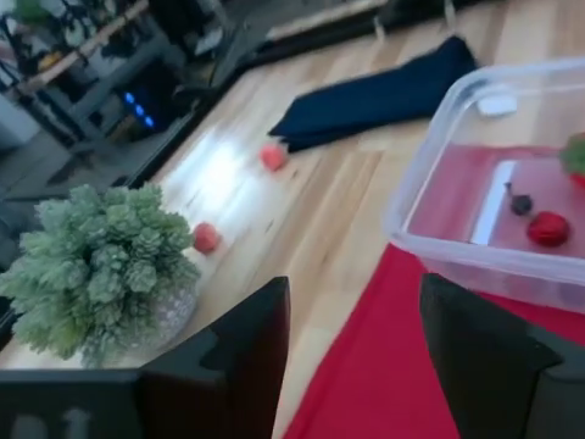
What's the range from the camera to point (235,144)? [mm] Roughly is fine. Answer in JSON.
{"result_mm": 570}
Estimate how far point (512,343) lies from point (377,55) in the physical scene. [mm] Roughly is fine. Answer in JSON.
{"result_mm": 557}
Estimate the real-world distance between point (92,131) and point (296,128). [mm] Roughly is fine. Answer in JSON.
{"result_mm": 3198}
